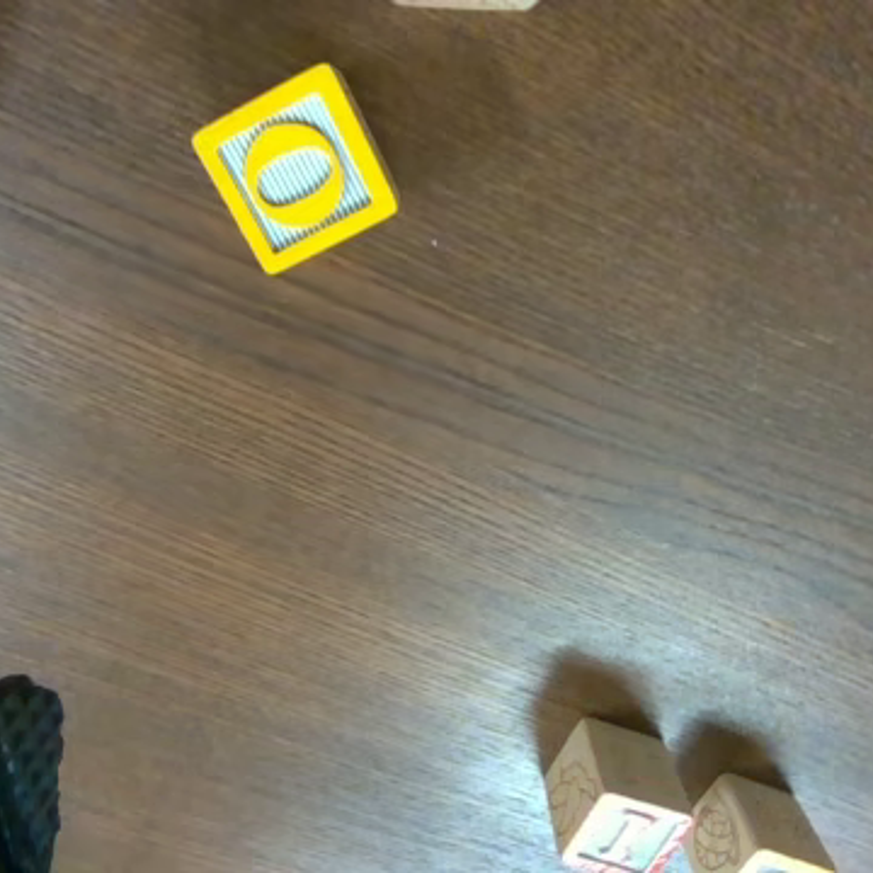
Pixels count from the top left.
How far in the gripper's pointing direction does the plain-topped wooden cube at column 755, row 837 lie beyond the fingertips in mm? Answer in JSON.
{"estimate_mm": 85}
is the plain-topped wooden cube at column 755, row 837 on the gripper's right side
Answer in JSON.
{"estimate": true}
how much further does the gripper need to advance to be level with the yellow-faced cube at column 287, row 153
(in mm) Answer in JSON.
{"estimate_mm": 88}
